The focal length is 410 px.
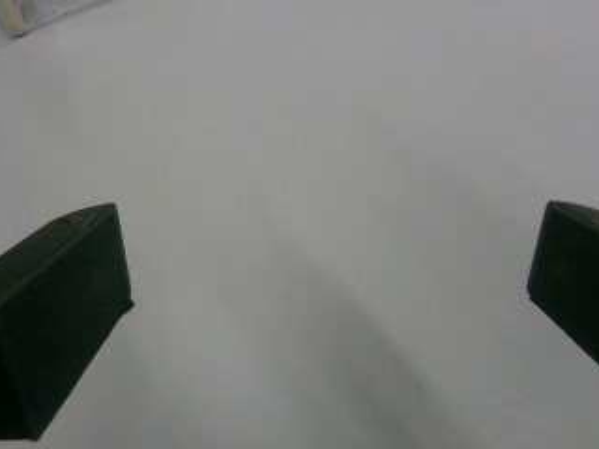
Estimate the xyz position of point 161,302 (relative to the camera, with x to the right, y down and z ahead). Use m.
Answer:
(-0.055, 0.031, 0.163)

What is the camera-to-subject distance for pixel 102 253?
0.261ft

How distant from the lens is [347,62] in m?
0.232

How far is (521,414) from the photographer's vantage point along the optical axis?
0.139 m

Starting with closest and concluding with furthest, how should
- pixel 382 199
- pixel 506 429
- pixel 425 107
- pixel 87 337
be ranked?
pixel 87 337
pixel 506 429
pixel 382 199
pixel 425 107

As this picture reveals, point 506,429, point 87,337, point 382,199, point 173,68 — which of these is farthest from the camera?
point 173,68

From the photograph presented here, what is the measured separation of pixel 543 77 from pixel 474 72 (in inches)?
1.46

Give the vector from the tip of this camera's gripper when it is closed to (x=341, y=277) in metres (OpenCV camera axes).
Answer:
(0.009, 0.015, 0.054)

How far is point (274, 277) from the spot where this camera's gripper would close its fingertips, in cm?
6.0

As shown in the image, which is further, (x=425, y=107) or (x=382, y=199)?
(x=425, y=107)

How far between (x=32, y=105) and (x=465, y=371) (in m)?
0.250

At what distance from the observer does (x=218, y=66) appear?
23.4 centimetres

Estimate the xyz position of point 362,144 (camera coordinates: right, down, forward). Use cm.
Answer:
(3.1, -3.9, 20.1)

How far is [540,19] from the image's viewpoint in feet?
0.813

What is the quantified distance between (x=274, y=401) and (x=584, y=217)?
0.112 meters

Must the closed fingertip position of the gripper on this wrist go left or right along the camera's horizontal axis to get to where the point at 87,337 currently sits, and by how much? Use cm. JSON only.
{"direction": "left", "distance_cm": 4.7}

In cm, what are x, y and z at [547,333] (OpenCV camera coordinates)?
(9.4, 4.1, 15.3)

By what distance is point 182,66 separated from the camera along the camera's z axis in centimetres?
23.5

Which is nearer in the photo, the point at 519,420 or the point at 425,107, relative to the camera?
the point at 519,420

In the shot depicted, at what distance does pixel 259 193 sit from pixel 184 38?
127 mm

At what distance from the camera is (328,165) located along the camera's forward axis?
0.642 ft

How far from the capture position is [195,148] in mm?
203

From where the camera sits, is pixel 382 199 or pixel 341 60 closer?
pixel 382 199

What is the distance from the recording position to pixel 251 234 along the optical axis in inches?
6.99

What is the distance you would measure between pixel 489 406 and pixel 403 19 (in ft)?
0.724

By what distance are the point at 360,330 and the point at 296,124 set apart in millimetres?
109

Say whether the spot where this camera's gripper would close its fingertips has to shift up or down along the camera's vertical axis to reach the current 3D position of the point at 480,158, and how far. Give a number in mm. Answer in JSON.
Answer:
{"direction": "up", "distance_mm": 38}
